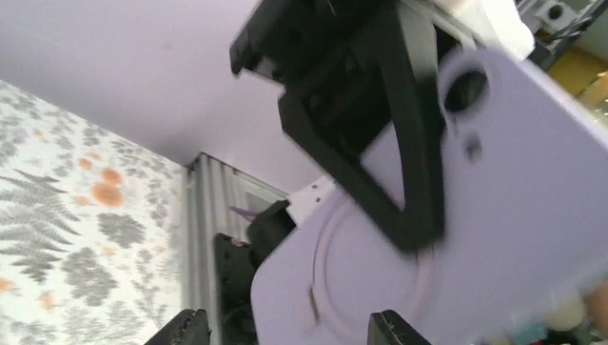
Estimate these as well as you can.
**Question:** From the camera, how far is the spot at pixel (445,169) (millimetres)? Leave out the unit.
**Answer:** 128

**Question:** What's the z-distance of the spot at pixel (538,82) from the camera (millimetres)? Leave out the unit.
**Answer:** 114

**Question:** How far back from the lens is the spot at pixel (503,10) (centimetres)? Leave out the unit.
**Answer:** 35.1

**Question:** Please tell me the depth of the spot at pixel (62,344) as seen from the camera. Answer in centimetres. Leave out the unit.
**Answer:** 35.6

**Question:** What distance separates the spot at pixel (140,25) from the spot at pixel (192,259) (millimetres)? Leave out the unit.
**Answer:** 363

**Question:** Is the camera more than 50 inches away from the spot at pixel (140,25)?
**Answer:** no

